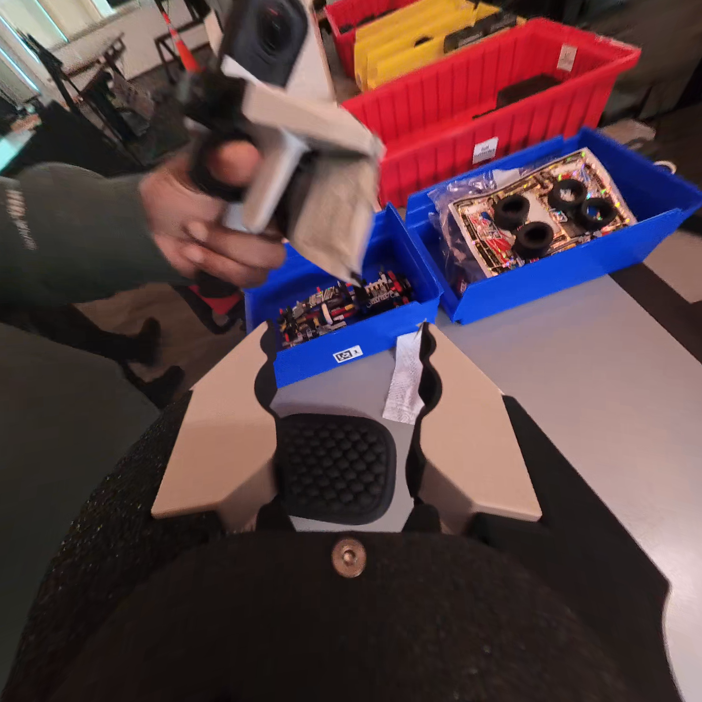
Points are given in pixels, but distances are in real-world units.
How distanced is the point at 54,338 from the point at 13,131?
3.303 m

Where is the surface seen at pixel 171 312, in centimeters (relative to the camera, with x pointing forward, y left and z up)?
(184.9, 112.6, 24.4)

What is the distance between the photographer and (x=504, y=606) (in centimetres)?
4.4

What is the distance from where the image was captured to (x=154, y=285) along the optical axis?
204.6 cm

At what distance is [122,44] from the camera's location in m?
3.949

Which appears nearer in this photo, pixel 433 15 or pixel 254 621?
pixel 254 621

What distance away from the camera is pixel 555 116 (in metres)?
0.477

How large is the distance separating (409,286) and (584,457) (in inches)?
12.17

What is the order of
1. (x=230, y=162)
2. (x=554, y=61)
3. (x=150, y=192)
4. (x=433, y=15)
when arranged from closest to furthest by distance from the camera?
1. (x=230, y=162)
2. (x=150, y=192)
3. (x=554, y=61)
4. (x=433, y=15)

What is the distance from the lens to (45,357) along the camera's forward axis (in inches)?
10.06

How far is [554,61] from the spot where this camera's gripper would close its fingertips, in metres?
0.763

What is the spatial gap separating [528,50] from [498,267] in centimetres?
55.1

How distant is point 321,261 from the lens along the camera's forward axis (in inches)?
5.17

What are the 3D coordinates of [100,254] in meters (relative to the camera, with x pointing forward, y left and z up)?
(0.213, 0.182, 0.070)

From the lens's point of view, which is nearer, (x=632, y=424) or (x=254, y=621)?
(x=254, y=621)

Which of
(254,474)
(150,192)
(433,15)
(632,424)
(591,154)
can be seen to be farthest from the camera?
(433,15)

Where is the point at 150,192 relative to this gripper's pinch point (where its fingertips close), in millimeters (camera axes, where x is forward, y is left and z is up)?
(29, 124, 83)

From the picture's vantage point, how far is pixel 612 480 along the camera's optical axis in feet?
1.010

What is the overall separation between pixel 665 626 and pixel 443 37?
39.36 inches

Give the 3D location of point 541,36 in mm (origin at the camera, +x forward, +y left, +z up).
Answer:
(559, -361, 597)

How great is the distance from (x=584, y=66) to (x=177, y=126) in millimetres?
4666

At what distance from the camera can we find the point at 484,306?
1.330 feet

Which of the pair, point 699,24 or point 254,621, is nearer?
point 254,621

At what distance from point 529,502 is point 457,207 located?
473mm

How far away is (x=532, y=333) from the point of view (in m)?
0.409

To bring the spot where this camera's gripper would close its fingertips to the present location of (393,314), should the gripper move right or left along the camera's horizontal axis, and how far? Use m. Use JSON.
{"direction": "right", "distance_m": 0.054}

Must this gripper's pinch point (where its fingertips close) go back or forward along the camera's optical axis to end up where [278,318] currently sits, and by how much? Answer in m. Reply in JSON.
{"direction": "forward", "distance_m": 0.313}
